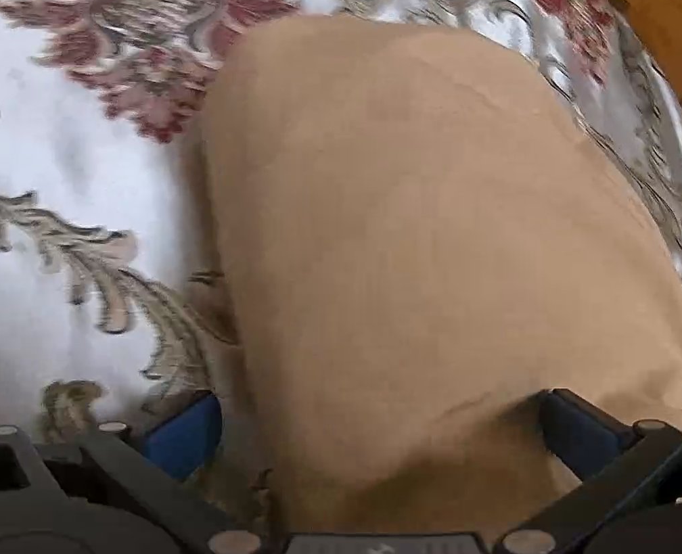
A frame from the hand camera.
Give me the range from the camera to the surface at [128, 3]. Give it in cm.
21.4
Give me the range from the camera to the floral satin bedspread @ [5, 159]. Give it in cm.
15.6
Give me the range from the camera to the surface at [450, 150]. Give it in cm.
16.1
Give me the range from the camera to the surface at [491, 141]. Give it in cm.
17.0
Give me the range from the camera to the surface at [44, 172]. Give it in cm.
16.4
